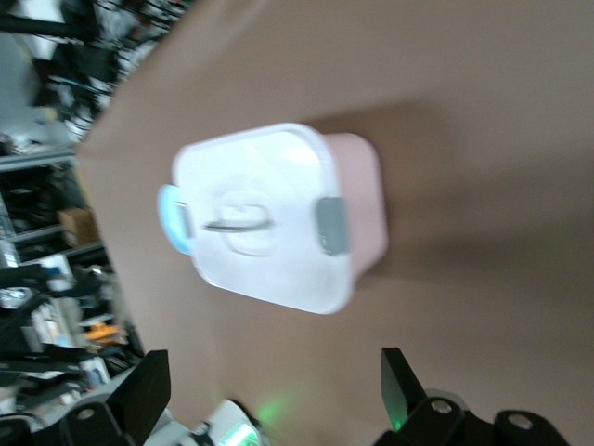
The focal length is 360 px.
What's the additional depth of the point at (178,410) compared with the point at (290,28)? In millimeters, please. My estimate is 809 mm.
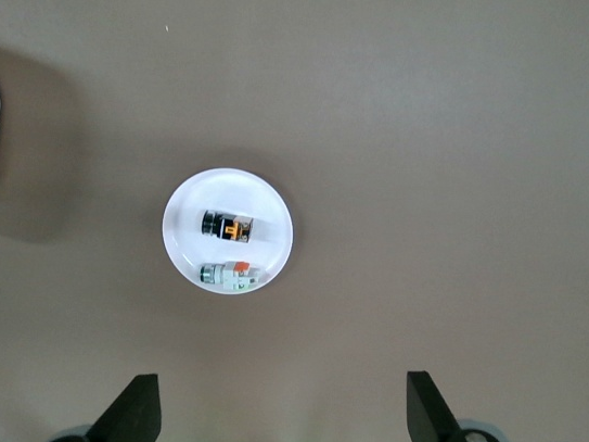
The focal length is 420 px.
What's the additional depth of the point at (306,437) compared with the point at (270,104)? In millimeters, please. My estimate is 127 mm.
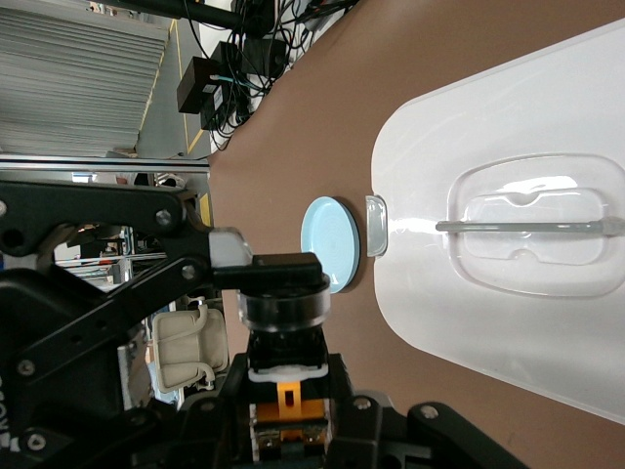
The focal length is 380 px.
What's the additional depth of the point at (138,404) compared with the point at (444,433)? In millimeters, please. My estimate is 29 mm.
